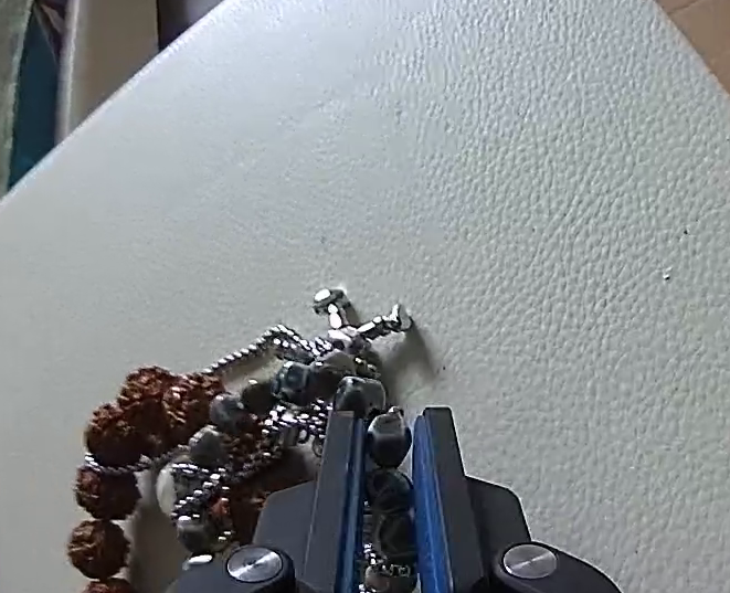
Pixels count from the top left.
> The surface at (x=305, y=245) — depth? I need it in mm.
Around 183 millimeters.
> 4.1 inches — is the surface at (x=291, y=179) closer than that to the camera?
Nope
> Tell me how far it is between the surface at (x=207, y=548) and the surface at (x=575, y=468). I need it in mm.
~80 millimeters
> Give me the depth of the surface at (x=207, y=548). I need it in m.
Close to 0.141 meters.
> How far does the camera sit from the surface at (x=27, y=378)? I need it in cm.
24.2 centimeters.
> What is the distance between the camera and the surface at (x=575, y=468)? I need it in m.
Depth: 0.126 meters.
